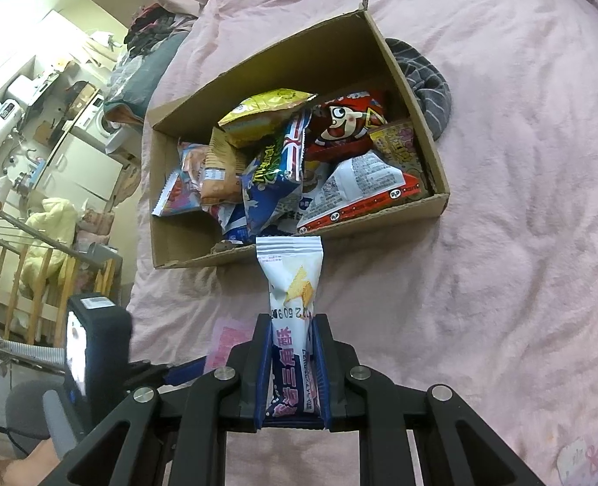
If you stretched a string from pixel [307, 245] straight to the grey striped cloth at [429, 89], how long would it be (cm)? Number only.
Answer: 24.5
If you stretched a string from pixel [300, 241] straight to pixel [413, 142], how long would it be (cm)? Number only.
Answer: 14.0
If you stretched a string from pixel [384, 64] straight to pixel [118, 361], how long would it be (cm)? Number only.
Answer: 33.8
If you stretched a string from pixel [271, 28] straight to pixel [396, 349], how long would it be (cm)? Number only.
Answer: 82.7
